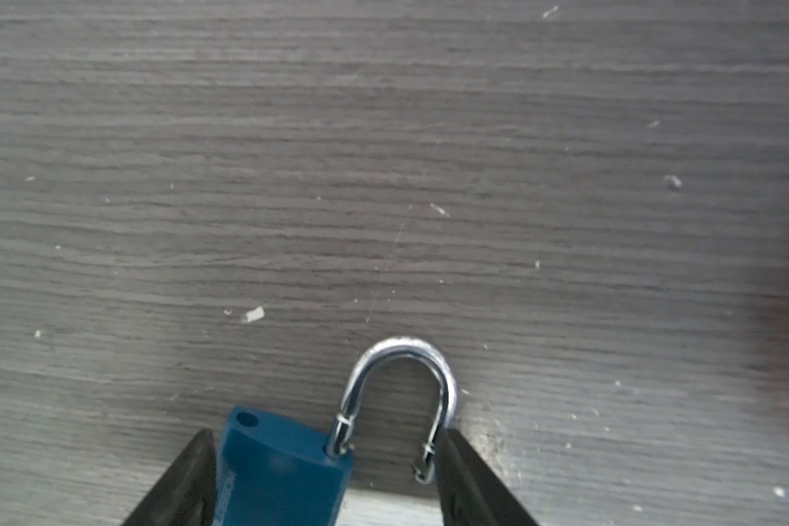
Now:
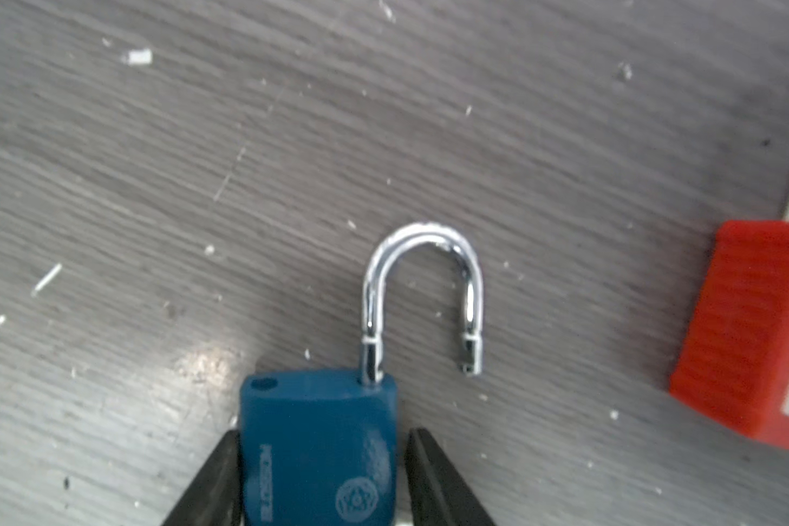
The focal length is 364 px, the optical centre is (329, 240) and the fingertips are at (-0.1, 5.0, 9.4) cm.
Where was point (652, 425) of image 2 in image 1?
out of view
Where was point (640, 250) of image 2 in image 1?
[748, 332]
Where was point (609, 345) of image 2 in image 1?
[749, 427]
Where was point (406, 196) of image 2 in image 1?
[506, 353]
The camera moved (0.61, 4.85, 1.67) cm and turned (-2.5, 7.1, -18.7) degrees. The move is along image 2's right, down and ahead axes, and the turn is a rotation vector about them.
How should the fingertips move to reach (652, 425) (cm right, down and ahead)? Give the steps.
In image 1: out of view, so can't triangulate
Depth by eye ≈ 9.8 cm
Right of the camera ≈ 8.8 cm
Down from the camera ≈ 4.7 cm
Offset = (right, down, depth) - fingertips = (8.8, 4.7, 9.8) - (-0.1, 5.0, 9.4) = (8.9, -0.3, 0.4) cm
If I closed now, would that point be between the fingertips? no
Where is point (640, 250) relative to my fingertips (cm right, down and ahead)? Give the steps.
In image 1: (748, 332)
Lens distortion: small
With the camera's turn undone = (748, 332) rotated by (2.5, -7.1, 18.7) degrees = (611, 412)
Parallax in y = 412 - 250 = 162 px
Pixels from centre = 412 - 240 = 172 px
Depth = (focal length · move down - pixels from centre · move ahead) / parallax = (364 · 4.85 - 172 · 1.67) / 162 = (1765.4 - 287.24) / 162 = 1478.16 / 162 = 9.1 cm
Right of the camera = (x - centre x) · depth / focal length = (640 - 329) · 9.1 / 364 = 7.8 cm
Down from the camera = (y - centre y) · depth / focal length = (250 - 240) · 9.1 / 364 = 0.2 cm
Offset = (right, down, depth) - fingertips = (7.8, 0.2, 9.1) - (-0.1, 5.0, 9.4) = (7.9, -4.8, -0.3) cm
If I closed now, would that point be between the fingertips? no
